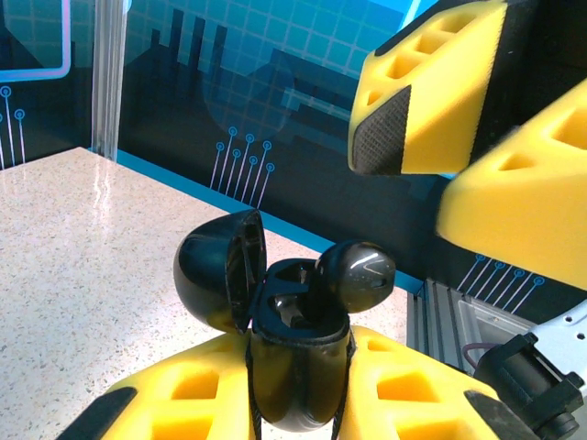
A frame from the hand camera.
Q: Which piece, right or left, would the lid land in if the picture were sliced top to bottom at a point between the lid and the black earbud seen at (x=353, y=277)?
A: left
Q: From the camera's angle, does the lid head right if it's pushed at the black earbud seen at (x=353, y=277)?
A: yes
